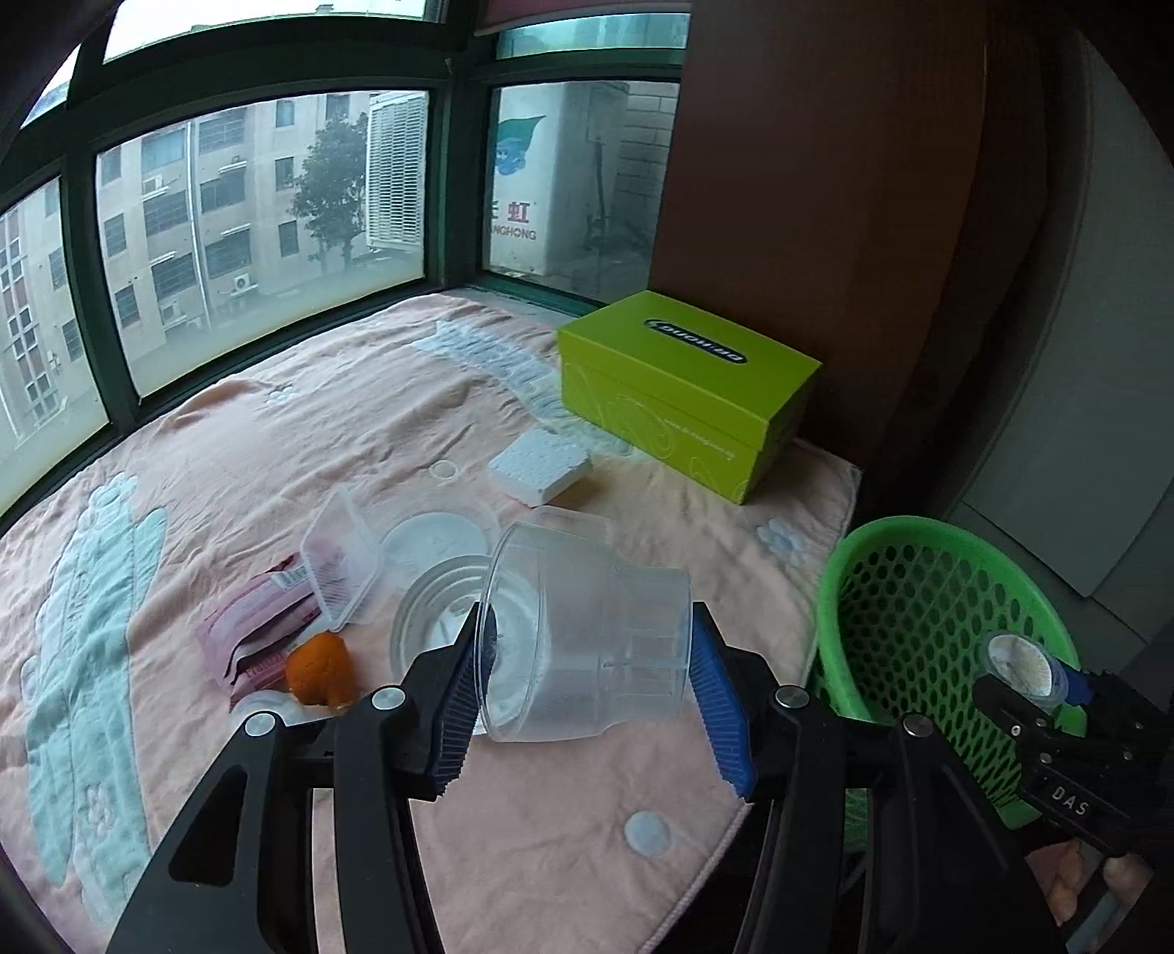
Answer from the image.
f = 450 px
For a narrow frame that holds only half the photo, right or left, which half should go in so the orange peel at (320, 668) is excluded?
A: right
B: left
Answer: A
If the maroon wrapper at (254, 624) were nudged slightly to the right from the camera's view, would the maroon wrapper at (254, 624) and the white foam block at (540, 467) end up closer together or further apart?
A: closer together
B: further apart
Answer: A
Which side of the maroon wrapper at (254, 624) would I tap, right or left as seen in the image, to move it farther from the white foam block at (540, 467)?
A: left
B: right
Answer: B
